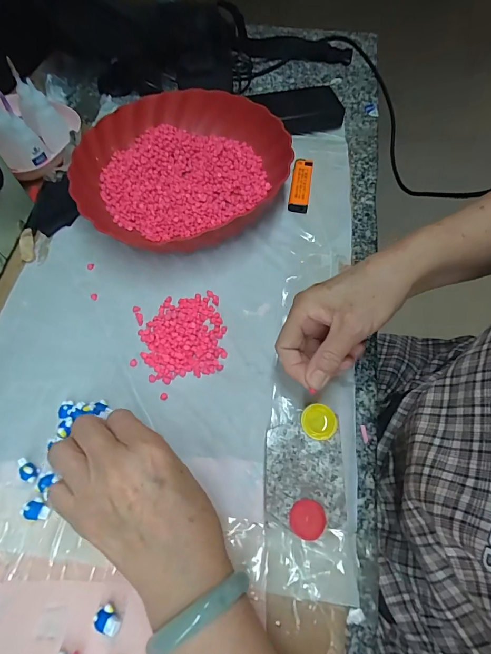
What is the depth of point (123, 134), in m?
0.39
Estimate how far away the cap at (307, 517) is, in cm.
25.8
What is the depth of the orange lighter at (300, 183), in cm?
42.1
